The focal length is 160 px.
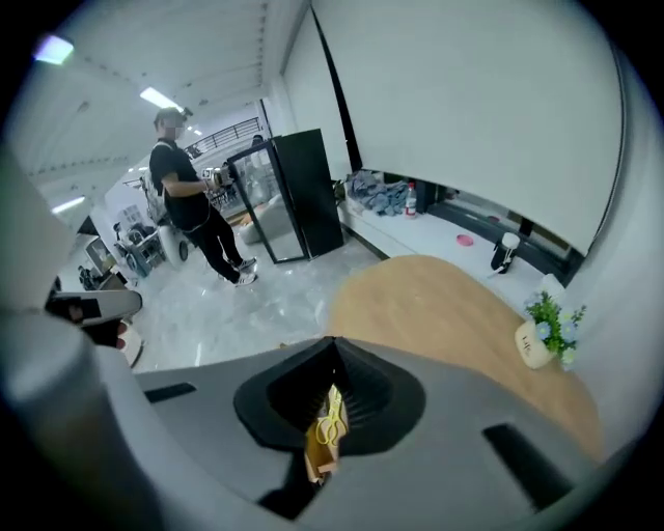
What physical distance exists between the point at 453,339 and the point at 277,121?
4.192m

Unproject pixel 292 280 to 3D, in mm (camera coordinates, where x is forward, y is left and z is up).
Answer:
(1336, 381, -175)

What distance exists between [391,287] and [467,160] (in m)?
0.670

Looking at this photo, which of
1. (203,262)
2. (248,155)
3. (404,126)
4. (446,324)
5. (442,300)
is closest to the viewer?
(446,324)

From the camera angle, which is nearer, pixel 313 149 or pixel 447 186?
pixel 447 186

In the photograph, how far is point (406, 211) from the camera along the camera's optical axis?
942mm

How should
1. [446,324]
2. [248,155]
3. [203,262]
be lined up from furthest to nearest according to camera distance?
[203,262]
[248,155]
[446,324]

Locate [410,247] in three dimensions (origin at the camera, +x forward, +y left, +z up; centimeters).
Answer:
(87.7, -44.9, 8.0)

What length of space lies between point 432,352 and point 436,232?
708mm

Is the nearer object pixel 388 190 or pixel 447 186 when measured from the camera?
pixel 447 186

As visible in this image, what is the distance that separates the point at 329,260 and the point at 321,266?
0.093m

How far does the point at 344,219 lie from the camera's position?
1.689 metres

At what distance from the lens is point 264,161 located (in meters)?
0.982

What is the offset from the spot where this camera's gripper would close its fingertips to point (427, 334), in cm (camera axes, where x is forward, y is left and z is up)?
(24.7, -25.2, -14.2)

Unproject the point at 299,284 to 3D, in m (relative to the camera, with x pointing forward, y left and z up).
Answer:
(1.273, 0.301, -0.201)

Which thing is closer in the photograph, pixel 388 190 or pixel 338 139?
pixel 388 190

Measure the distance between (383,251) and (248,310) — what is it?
1.203m

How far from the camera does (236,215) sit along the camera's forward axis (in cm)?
310.3

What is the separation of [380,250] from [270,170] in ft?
3.549

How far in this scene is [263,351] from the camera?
2.798 feet

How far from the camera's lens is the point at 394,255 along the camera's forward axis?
3.583 feet

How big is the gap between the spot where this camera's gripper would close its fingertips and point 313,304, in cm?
102.5

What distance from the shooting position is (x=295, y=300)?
1.150 metres

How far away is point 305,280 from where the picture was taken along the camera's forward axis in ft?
4.269

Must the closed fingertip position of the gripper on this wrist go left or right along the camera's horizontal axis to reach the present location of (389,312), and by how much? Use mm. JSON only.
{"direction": "right", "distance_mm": 167}

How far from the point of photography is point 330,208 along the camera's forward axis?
4.374 ft

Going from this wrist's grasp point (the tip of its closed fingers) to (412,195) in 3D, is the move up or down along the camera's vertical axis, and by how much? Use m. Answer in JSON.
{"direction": "up", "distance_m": 0.458}
